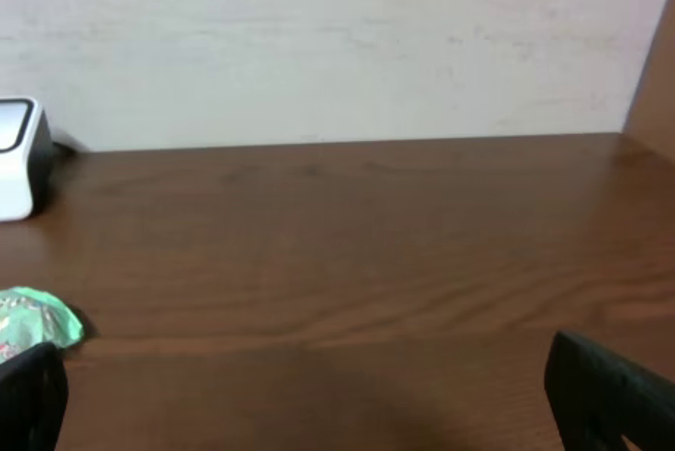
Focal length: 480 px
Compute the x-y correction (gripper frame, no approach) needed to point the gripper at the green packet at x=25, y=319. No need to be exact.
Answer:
left 17cm / down 11cm
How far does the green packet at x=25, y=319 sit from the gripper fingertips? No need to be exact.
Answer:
26cm
